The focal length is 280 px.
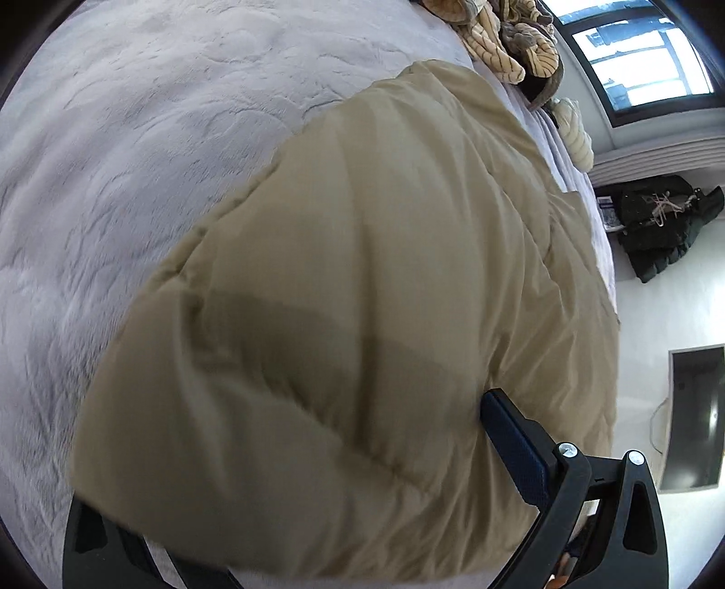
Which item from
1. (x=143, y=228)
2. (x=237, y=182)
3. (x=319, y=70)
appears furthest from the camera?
(x=319, y=70)

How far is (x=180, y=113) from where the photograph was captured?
0.077 m

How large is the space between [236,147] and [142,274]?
62mm

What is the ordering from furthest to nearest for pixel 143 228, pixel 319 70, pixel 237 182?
pixel 319 70 > pixel 237 182 > pixel 143 228

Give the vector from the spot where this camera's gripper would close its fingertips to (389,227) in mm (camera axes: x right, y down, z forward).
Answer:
(8, -59, -50)

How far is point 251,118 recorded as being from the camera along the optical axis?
0.096 metres

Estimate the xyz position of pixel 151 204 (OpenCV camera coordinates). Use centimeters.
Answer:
(-7.2, -3.6, 7.0)

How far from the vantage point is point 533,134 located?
391 mm

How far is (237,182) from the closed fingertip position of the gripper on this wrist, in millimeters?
103

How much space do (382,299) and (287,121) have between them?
0.320ft

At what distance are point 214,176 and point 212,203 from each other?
0.012 m

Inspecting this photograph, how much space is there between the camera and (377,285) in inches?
3.12

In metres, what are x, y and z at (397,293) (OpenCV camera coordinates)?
(0.010, -0.004, 0.081)

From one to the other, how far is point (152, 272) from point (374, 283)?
71mm

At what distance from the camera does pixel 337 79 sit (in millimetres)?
128

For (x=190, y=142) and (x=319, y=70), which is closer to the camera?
(x=190, y=142)

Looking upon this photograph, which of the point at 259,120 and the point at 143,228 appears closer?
the point at 143,228

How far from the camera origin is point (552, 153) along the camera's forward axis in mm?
476

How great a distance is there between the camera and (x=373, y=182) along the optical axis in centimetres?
8.1

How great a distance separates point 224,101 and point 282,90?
0.033 metres

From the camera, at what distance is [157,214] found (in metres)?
0.072

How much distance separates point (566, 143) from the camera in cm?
61.9

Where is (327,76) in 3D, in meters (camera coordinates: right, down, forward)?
(-0.022, -0.139, 0.124)

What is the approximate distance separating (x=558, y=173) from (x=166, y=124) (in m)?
0.646
